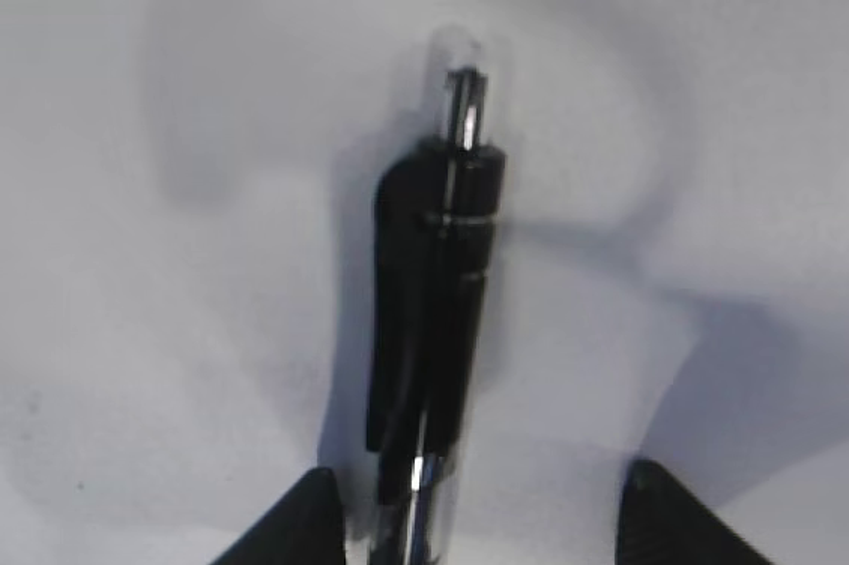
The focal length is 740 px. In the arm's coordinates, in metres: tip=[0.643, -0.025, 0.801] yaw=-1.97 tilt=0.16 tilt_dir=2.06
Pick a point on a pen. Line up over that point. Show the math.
Pen: at (436, 202)
Spot straight below the gripper: (476, 487)
Offset right in the picture ≈ -0.004 m
Offset up in the picture ≈ 0.050 m
Picture right, in the arm's axes = (cos(yaw), sin(yaw)) = (cos(-1.97), sin(-1.97)) = (-0.389, -0.921)
Picture up, in the arm's axes = (-sin(yaw), cos(yaw)) = (0.921, -0.389)
Move = offset right × picture right + offset up × picture up = -0.004 × (-0.389, -0.921) + 0.050 × (0.921, -0.389) = (0.048, -0.016) m
New position = tip + move = (0.643, -0.025) + (0.048, -0.016) = (0.691, -0.041) m
Length of the move = √(0.048² + (-0.016)²) = 0.051 m
Lined up already (within 0.02 m)? 0.051 ≥ 0.02, so no
